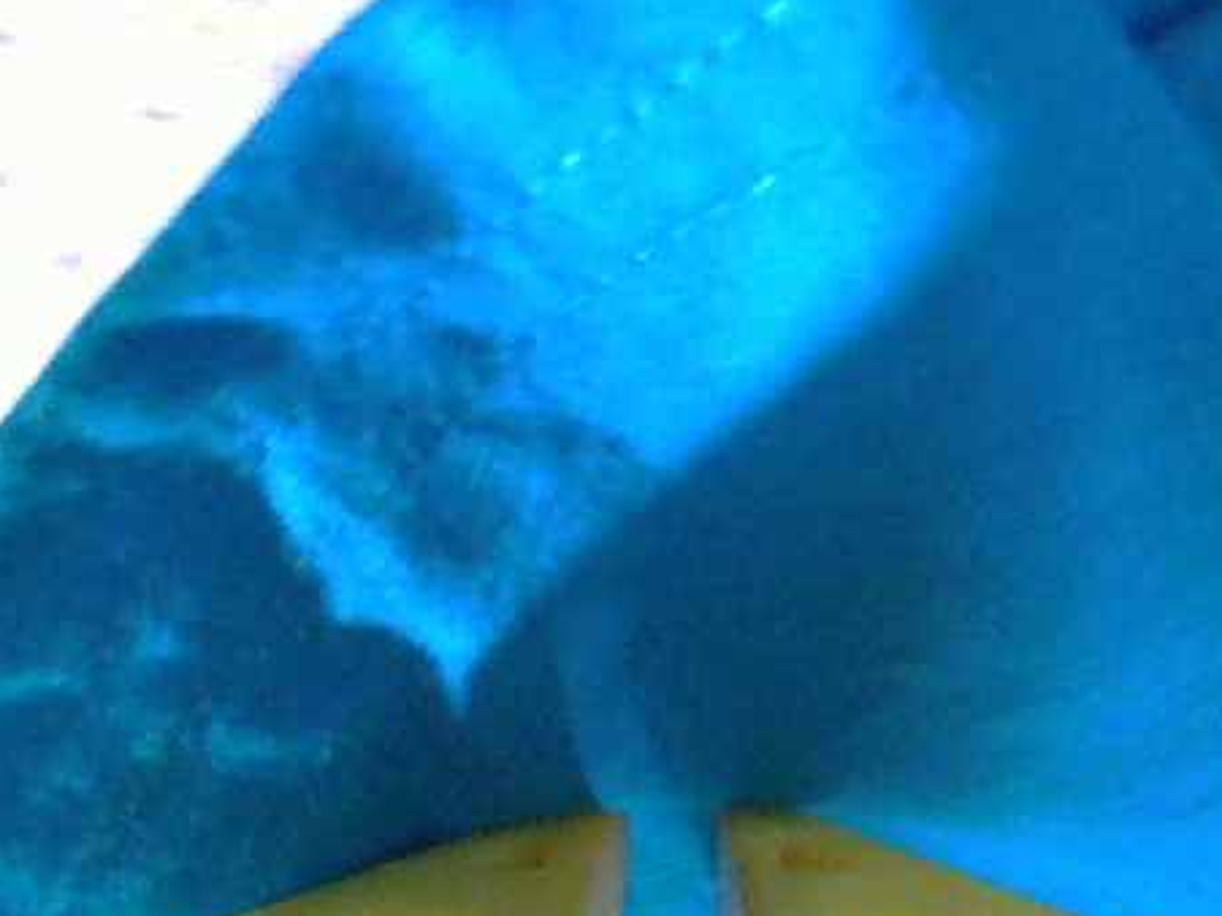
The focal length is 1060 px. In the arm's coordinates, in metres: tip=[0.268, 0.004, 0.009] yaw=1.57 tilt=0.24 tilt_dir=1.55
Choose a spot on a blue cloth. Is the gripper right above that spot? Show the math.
Blue cloth: at (917, 415)
Going straight down, the gripper lands at: (659, 854)
Error right in the image ≈ 0.019 m
Error up in the image ≈ 0.042 m
Image right, in the arm's axes = (cos(yaw), sin(yaw)) = (cos(1.57), sin(1.57)) = (0.001, 1.000)
Image up, in the arm's axes = (-sin(yaw), cos(yaw)) = (-1.000, 0.001)
Move = error right × image right + error up × image up = 0.019 × (0.001, 1.000) + 0.042 × (-1.000, 0.001) = (-0.042, 0.019) m
New position = tip + move = (0.268, 0.004) + (-0.042, 0.019) = (0.226, 0.023) m
Distance to move = √((-0.042)² + 0.019²) = 0.046 m
Lined up (within 0.02 m)? 0.046 ≥ 0.02, so no
